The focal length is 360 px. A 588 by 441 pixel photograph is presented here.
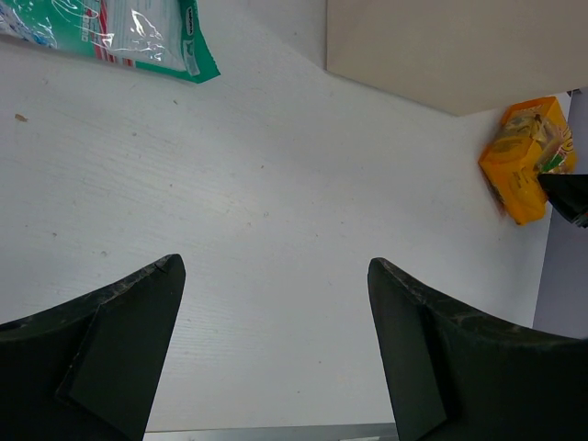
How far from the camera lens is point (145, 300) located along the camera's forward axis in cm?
11.2

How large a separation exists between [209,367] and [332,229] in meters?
0.184

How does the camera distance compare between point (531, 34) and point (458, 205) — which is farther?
point (458, 205)

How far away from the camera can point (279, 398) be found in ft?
1.189

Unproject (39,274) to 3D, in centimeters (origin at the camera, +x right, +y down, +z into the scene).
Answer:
(-16.9, 3.4, 24.4)

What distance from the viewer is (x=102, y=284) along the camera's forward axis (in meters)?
0.266

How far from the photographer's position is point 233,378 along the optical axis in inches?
13.06

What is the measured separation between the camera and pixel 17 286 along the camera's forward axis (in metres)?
0.237

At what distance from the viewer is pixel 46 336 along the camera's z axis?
6.7 cm

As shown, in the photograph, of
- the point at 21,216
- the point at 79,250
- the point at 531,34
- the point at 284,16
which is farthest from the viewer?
the point at 284,16

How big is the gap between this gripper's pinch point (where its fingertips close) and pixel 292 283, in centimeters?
22.0

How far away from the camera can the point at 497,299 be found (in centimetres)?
61.0

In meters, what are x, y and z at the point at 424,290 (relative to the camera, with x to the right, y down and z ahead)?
(0.039, 0.019, 0.103)

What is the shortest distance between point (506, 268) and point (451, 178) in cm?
23.3

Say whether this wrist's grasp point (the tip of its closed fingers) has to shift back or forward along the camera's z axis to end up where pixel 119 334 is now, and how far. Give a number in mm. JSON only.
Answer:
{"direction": "back", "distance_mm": 55}

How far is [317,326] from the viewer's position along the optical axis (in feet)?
1.267

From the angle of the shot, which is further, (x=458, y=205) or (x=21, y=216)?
(x=458, y=205)

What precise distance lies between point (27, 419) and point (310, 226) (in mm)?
319

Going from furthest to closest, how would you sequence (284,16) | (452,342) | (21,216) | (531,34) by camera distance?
(284,16), (531,34), (21,216), (452,342)

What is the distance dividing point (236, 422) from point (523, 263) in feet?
1.941

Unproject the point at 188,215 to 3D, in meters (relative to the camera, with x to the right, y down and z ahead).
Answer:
(-0.082, -0.007, 0.301)

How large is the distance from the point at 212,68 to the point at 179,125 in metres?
0.052

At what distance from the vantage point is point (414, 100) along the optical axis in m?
0.451

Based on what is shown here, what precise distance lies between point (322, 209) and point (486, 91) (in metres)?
0.241

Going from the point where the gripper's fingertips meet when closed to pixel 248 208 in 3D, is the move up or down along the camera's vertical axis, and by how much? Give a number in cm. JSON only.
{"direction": "up", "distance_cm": 3.1}

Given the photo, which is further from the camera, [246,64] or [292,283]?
[292,283]

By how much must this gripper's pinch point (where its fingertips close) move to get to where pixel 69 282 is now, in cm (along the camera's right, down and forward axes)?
(-14.9, 2.5, 10.4)
